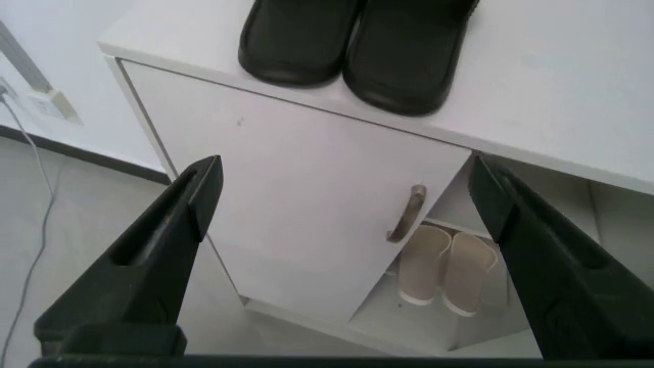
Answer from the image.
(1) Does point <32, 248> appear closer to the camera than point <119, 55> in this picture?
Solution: no
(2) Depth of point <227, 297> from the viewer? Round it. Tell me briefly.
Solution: Point <227, 297> has a depth from the camera of 0.91 metres.
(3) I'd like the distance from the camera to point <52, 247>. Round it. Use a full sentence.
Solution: The distance from the camera to point <52, 247> comes out to 0.98 metres.
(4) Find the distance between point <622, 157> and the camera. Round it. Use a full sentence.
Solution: In this image, the depth of point <622, 157> is roughly 0.23 metres.
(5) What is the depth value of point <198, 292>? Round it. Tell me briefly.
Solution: Looking through the camera, point <198, 292> is about 0.91 metres away.
